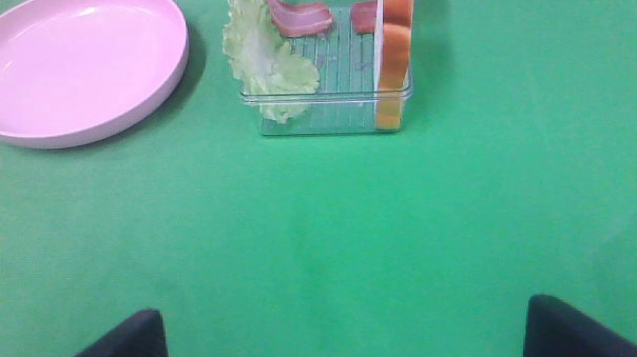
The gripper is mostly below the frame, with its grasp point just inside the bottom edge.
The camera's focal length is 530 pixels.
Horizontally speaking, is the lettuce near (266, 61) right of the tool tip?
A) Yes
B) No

B) No

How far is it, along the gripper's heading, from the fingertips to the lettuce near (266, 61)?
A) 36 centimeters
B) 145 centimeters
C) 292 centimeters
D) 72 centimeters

A) 36 centimeters

